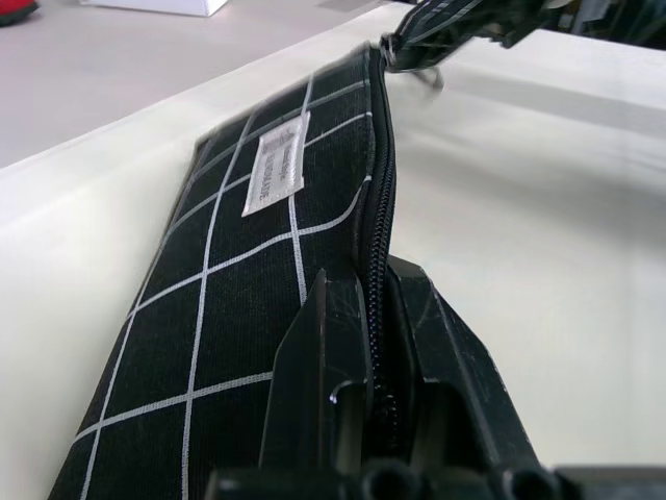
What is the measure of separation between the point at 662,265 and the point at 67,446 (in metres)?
0.305

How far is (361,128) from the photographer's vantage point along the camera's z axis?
13.9cm

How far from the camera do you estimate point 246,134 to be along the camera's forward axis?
21.1 centimetres

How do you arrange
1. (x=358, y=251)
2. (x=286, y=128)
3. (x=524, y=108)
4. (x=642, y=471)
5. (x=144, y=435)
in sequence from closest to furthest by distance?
(x=642, y=471) → (x=358, y=251) → (x=144, y=435) → (x=286, y=128) → (x=524, y=108)

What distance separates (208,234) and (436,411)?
125 millimetres

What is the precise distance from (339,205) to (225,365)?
5.6cm

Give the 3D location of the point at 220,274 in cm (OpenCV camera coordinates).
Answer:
(-3.8, 0.8, 13.9)

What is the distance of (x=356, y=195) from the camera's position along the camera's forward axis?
0.115 metres

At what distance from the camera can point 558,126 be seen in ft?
1.160

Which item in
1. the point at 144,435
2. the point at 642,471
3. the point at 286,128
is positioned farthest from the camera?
the point at 286,128

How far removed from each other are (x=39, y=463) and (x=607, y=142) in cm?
41.9

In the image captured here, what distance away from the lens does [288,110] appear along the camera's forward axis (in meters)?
0.194

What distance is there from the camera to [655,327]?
0.652 ft

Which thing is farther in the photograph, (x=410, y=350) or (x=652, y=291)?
(x=652, y=291)

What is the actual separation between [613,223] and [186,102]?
0.343 metres

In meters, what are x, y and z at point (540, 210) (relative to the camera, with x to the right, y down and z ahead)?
(0.134, -0.026, 0.264)

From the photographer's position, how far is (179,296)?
14.9 centimetres

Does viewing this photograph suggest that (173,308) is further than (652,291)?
No

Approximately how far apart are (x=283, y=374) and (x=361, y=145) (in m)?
0.087

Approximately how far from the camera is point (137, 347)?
0.149 metres

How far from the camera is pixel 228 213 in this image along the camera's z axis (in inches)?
6.50

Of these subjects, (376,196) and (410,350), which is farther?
(376,196)

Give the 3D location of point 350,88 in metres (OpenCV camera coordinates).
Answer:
(0.007, -0.066, 0.165)
